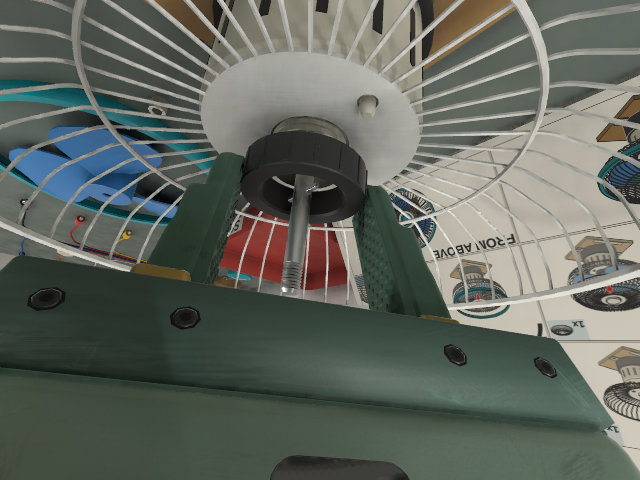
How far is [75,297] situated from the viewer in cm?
5.5

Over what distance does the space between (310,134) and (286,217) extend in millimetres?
49

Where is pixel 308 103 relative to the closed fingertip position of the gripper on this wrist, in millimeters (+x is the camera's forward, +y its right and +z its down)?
(-16, 3, -31)

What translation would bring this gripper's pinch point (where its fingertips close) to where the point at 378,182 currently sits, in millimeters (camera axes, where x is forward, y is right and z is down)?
(32, 39, -9)

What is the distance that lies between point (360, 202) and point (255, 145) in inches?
1.86

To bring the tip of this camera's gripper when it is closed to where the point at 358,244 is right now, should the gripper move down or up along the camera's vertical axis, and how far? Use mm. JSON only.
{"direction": "down", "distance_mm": 24}

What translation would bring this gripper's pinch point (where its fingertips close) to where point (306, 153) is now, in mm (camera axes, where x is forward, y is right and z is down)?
(-29, 3, -9)

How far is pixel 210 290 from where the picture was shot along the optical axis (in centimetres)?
6.4

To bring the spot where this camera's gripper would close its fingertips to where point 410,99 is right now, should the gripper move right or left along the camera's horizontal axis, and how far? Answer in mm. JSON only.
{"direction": "right", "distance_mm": 42}

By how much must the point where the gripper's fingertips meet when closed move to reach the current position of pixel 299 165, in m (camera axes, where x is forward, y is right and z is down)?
(-0.029, 0.001, -0.004)

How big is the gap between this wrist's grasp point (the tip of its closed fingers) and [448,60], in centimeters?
16.5

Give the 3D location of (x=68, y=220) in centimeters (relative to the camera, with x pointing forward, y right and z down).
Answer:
(61.2, -44.4, -3.4)

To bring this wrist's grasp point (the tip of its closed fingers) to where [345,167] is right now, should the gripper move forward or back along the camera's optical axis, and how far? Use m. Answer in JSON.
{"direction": "back", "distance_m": 0.024}

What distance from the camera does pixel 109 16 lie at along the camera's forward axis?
0.233m

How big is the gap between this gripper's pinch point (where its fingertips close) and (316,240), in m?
0.425

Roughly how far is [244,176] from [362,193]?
4.6 centimetres

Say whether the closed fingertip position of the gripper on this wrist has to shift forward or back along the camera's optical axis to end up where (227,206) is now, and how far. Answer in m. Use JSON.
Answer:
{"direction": "back", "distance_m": 0.042}

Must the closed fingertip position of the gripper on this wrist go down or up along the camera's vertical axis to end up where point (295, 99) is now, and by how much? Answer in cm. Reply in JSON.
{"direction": "up", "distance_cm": 3.2}

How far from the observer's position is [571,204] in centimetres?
26.9

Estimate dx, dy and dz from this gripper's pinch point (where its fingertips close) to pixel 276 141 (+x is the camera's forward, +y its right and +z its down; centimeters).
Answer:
(-2.5, -0.8, -1.4)
